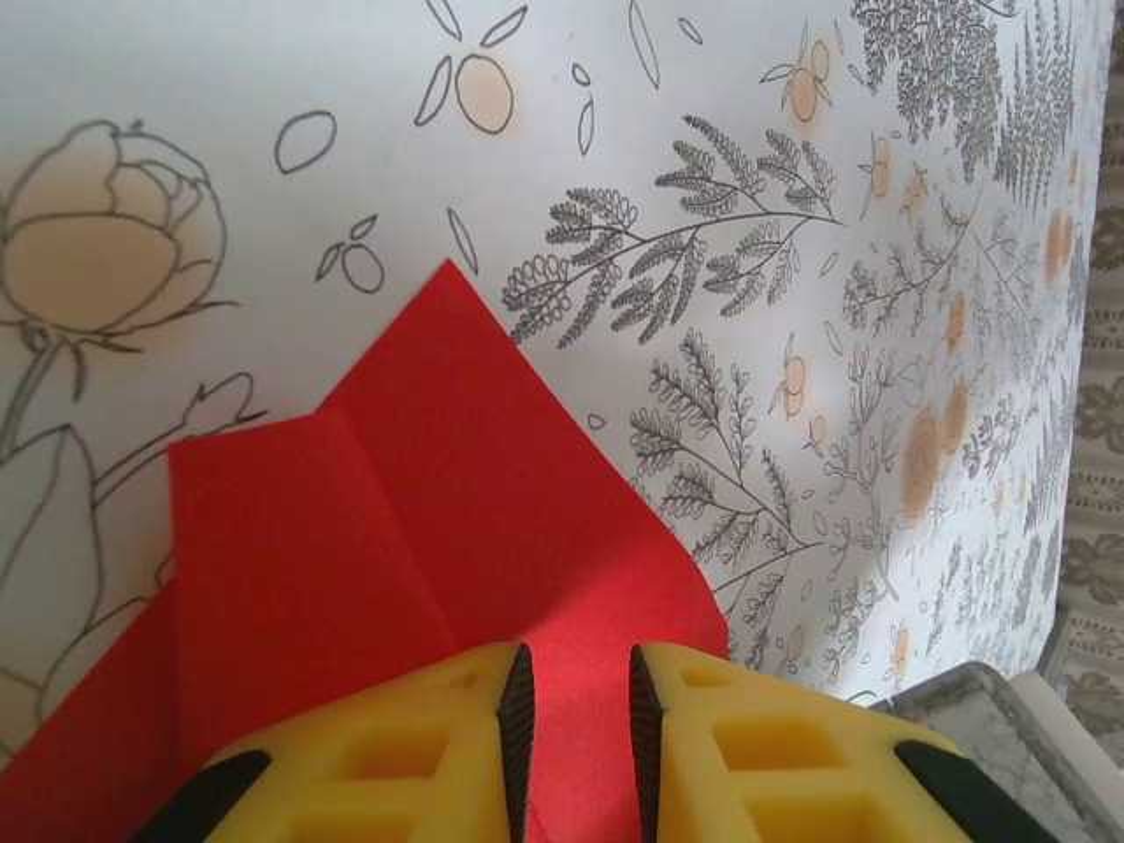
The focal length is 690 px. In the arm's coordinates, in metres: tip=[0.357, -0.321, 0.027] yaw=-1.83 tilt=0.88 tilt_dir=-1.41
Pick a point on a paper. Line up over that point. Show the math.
Paper: pixel (424, 510)
Going straight down, the gripper lands at: (536, 653)
Error right in the picture ≈ -0.018 m
Error up in the picture ≈ 0.025 m
Picture right, in the arm's axes = (cos(yaw), sin(yaw)) = (cos(-1.83), sin(-1.83)) = (-0.256, -0.967)
Picture up, in the arm's axes = (-sin(yaw), cos(yaw)) = (0.967, -0.256)
Move = error right · picture right + error up · picture up = -0.018 · (-0.256, -0.967) + 0.025 · (0.967, -0.256) = (0.029, 0.011) m
New position = tip + move = (0.357, -0.321) + (0.029, 0.011) = (0.386, -0.310) m
Distance to move = √(0.029² + 0.011²) = 0.031 m
Lined up already (within 0.02 m)? 0.031 ≥ 0.02, so no
